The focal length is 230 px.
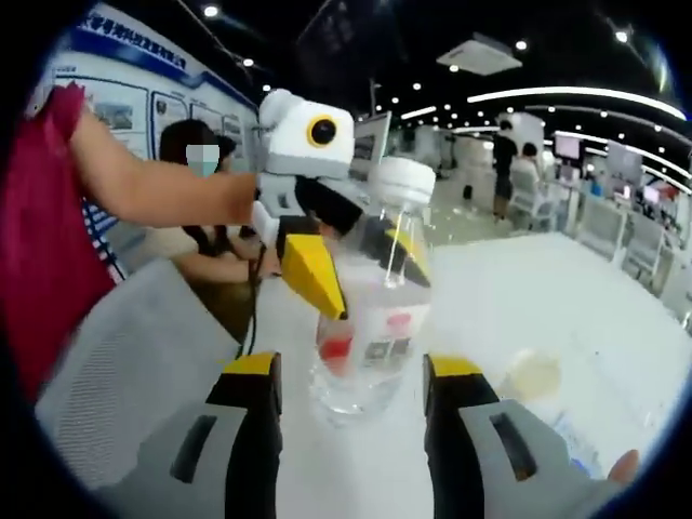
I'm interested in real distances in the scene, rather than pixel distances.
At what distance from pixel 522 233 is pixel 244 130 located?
15.504 ft

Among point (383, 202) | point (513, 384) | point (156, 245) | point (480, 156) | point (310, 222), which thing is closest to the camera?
point (383, 202)

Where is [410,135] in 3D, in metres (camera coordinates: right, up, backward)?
(1.369, 2.755, -4.674)

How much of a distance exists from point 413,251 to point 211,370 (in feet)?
1.02

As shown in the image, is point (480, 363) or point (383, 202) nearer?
point (383, 202)

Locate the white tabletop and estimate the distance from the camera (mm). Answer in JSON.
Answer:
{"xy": [541, 293], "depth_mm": 388}

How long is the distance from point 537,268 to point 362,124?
0.74 m

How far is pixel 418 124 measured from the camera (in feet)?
14.81

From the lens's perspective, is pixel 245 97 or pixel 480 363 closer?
pixel 480 363

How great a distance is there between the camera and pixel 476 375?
0.08 metres

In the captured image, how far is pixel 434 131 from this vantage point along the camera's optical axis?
4.44 meters

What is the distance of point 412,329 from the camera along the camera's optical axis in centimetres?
11.0

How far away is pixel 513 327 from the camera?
0.32 metres

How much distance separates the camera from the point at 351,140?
185 mm

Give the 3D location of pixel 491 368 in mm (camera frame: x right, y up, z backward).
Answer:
(203, -164, -258)

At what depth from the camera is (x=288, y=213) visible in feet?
0.47

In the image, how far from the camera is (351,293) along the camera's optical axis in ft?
0.34

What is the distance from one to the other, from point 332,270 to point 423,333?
29.1cm

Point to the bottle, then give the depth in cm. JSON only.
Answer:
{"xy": [373, 314], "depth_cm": 9.9}
